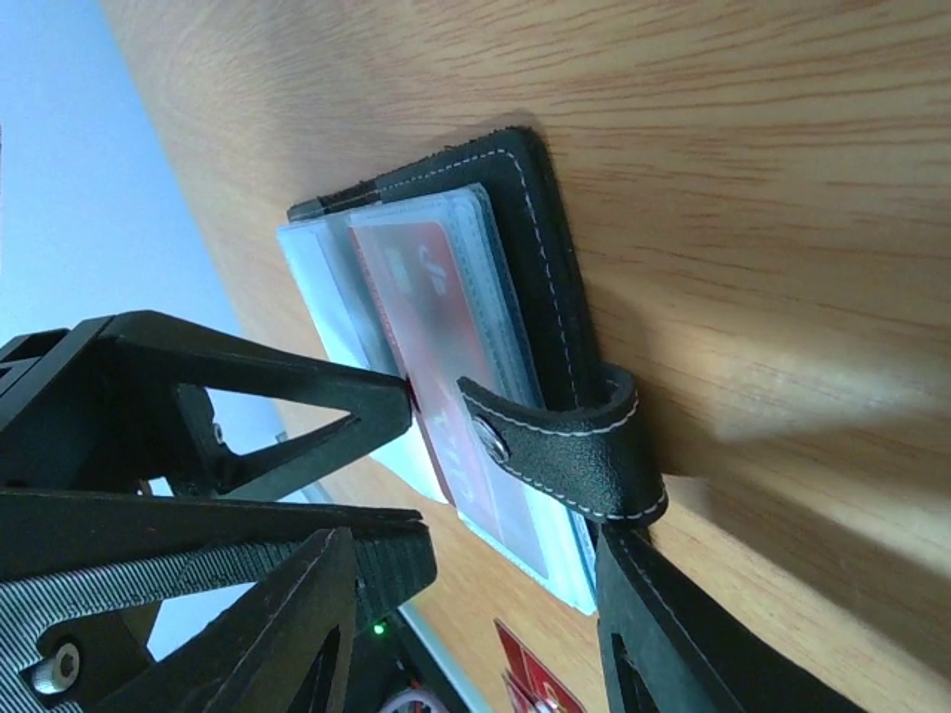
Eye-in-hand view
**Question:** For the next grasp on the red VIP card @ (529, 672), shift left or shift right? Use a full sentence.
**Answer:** To grasp the red VIP card @ (529, 672), the jaws have to slide right.

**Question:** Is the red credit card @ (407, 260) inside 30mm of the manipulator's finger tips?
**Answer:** no

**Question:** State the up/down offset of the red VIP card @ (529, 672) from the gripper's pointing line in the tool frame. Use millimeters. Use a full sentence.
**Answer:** The TCP, moving up or down in the tool frame to center on the red VIP card @ (529, 672), needs to go 134mm down.

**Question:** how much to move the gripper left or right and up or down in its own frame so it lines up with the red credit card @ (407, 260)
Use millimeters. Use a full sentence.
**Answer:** To line the gripper up with the red credit card @ (407, 260) in its own frame, it should move 15mm left and 35mm up.

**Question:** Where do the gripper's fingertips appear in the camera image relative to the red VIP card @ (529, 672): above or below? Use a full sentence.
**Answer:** The gripper's fingertips appear above the red VIP card @ (529, 672) in the camera image.

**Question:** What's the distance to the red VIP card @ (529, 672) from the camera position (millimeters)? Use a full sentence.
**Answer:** The estimated depth of the red VIP card @ (529, 672) from the camera is 221mm.

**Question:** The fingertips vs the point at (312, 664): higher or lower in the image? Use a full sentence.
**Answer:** In the image, the fingertips appear higher than the point at (312, 664).

